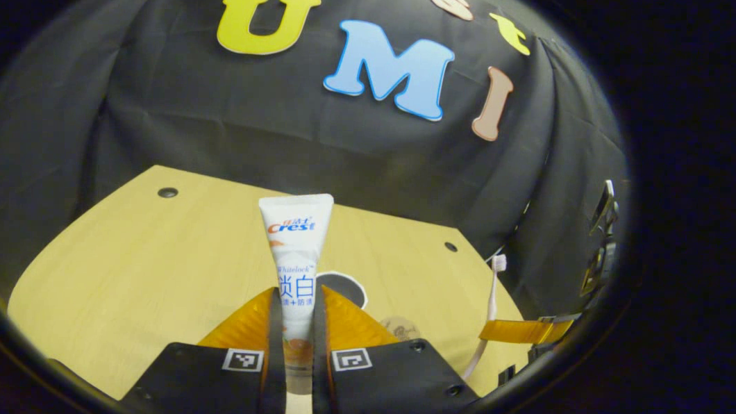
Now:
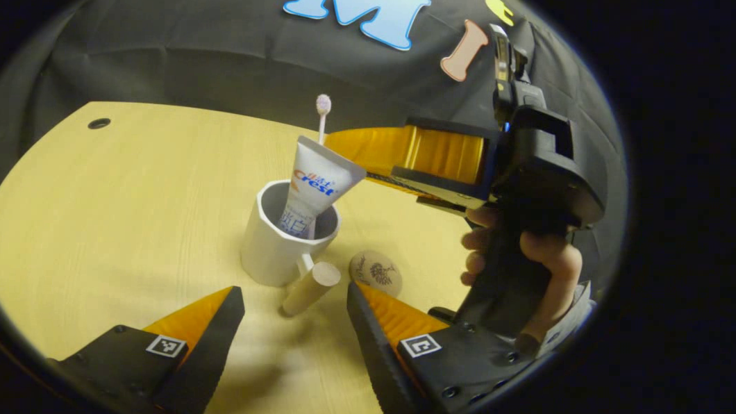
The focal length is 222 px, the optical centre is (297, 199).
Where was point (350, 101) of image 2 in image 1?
[389, 180]
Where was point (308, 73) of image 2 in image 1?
[351, 155]
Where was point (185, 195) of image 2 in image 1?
[248, 268]
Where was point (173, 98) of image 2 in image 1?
[233, 172]
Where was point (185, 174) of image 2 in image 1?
[247, 249]
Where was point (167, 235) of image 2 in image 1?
[232, 299]
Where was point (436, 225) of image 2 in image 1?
[468, 288]
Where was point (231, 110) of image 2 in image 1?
[285, 187]
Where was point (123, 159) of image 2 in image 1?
[192, 229]
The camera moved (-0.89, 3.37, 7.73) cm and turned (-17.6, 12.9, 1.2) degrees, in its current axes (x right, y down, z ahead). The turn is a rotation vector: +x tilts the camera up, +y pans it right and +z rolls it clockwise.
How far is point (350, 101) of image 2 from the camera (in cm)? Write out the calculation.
Match in image 1: (389, 180)
Lens distortion: too large to triangulate
Estimated depth: about 56.6 cm
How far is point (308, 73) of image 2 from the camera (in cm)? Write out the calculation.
Match in image 1: (351, 155)
Lens distortion: too large to triangulate
Estimated depth: about 48.9 cm
